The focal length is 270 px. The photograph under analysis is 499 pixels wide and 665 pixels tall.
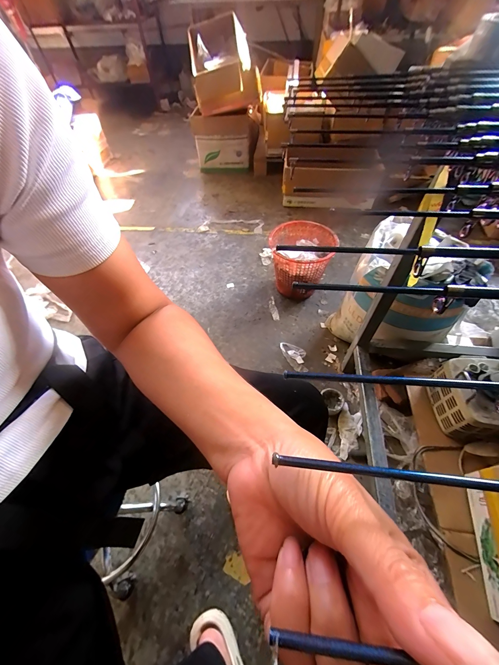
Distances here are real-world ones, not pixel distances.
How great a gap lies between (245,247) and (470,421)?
122.1 cm

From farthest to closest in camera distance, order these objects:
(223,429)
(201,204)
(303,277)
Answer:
(201,204) > (303,277) > (223,429)

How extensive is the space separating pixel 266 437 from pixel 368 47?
7.203 ft

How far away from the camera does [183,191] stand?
190.3 centimetres

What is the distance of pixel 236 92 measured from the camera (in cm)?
156.6

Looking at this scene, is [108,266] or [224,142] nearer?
[108,266]

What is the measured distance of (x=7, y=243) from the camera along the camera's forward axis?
186 mm

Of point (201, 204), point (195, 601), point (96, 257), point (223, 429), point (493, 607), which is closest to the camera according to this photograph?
point (223, 429)

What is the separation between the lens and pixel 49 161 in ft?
0.548

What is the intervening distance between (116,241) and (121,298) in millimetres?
51

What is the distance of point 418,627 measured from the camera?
0.244ft

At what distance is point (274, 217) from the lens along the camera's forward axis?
1.675 m

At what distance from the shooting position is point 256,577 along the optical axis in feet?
0.431

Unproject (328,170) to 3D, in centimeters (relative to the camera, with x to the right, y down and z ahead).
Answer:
(41.2, -84.7, 139.8)

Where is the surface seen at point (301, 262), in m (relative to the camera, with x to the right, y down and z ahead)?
(0.198, -0.267, 1.015)

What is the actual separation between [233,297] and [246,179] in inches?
46.87

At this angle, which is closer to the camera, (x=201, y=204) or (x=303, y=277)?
(x=303, y=277)

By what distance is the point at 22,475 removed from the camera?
243 millimetres

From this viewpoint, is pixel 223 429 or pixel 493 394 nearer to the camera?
pixel 223 429

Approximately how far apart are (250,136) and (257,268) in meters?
1.167

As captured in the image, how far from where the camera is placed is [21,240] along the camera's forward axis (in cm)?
18.3

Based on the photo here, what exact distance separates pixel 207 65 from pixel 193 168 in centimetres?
58.6

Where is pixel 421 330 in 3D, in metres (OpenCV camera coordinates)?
(0.533, -0.007, 0.826)
